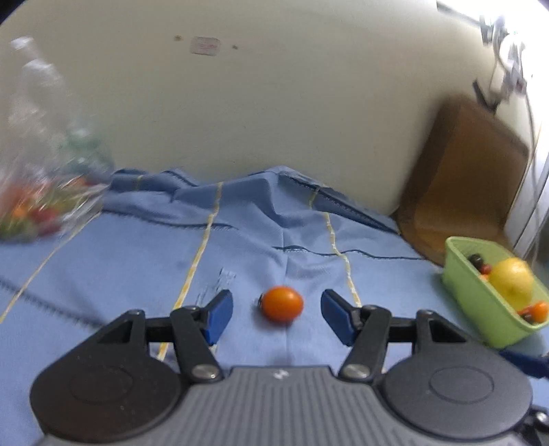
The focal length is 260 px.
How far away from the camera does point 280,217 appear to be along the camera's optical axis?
1.082 feet

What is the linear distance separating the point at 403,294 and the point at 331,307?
16.5 centimetres

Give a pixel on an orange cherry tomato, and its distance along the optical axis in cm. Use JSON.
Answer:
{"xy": [282, 303], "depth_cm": 18.2}

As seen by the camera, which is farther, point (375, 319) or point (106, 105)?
point (106, 105)

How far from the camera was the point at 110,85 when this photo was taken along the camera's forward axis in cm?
25.1

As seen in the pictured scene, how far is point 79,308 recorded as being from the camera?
146 millimetres

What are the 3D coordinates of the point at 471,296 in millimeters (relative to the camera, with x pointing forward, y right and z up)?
(223, 215, -68)

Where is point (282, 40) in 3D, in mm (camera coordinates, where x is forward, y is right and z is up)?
(261, 2, 253)

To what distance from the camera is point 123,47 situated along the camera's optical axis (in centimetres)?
22.5

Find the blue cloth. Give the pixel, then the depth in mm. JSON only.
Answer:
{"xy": [137, 260], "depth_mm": 213}

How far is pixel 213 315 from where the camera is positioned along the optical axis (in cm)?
10.3

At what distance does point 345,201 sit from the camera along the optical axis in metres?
0.387

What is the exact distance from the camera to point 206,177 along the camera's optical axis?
356 mm

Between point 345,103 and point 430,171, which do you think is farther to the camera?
point 430,171

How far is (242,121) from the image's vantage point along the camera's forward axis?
31.9 cm

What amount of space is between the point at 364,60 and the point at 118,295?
400mm

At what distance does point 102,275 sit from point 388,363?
0.820ft

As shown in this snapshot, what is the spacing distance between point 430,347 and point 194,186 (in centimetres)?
32.3

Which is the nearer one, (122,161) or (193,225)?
(193,225)
